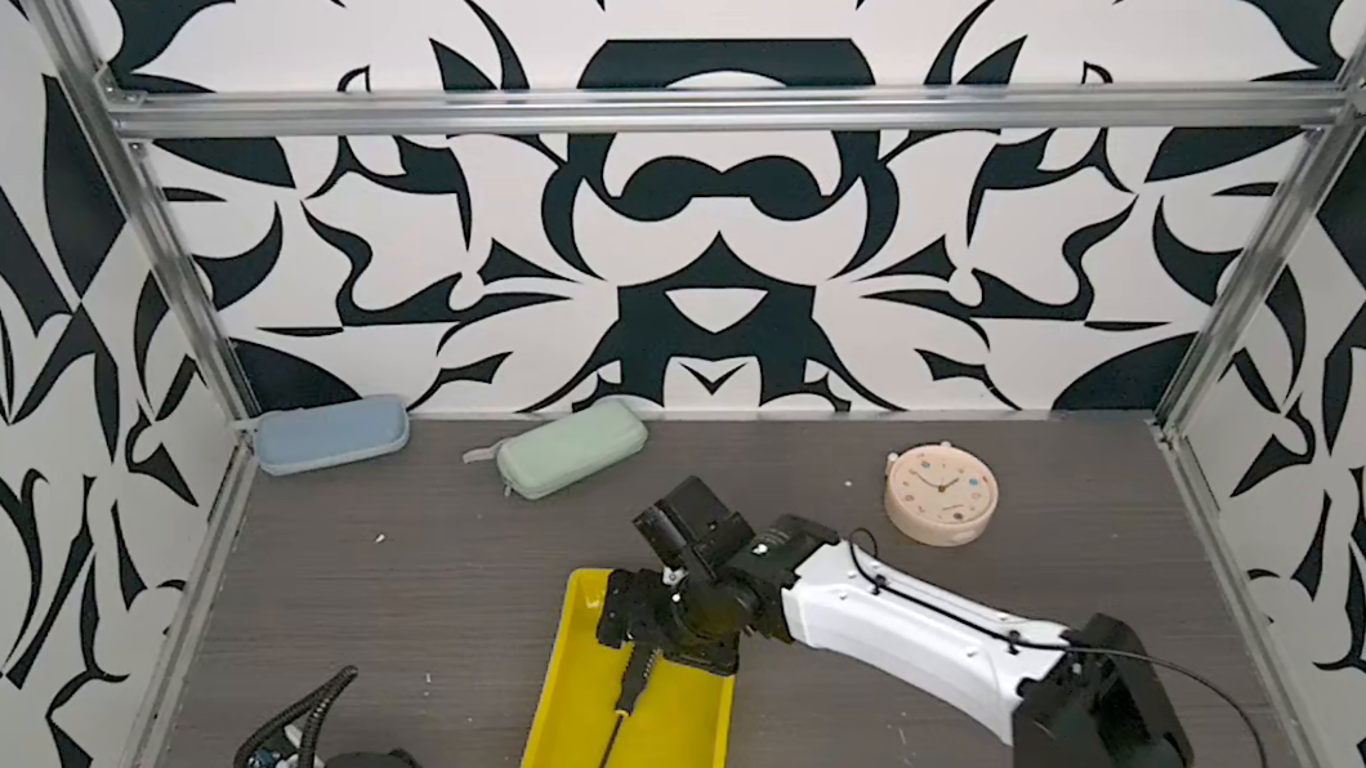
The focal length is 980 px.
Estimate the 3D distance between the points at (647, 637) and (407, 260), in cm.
57.2
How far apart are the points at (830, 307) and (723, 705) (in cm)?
51.6
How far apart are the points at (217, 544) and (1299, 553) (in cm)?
122.3
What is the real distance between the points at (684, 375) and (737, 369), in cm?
6.7
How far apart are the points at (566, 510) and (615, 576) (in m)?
0.331
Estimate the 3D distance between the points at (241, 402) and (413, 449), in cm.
23.0
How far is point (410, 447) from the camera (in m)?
1.195
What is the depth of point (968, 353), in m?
1.208
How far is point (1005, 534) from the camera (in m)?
1.122
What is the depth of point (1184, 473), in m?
1.247
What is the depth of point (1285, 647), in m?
1.082
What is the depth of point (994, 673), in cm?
54.8
